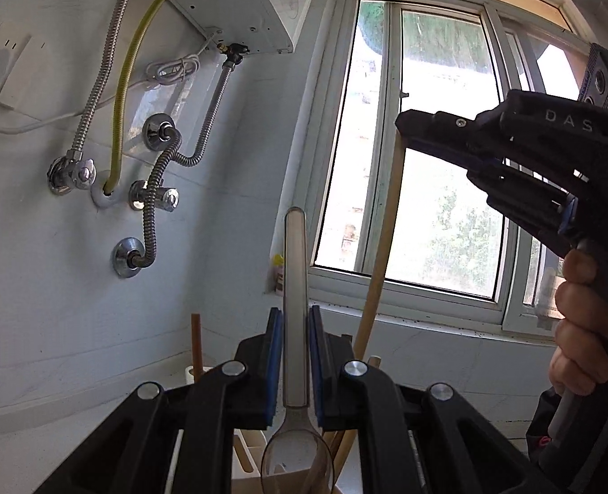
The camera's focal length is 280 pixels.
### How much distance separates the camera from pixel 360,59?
63.3 centimeters.

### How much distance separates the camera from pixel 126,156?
32.6 centimeters.

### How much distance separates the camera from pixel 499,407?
38.4 centimeters.

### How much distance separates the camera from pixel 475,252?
53.7 centimeters.

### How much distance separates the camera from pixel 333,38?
61.2 centimeters.

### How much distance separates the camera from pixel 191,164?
39.4 centimeters.

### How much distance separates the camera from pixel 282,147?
55.1 centimeters.

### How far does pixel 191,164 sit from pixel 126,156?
10.6 centimeters.

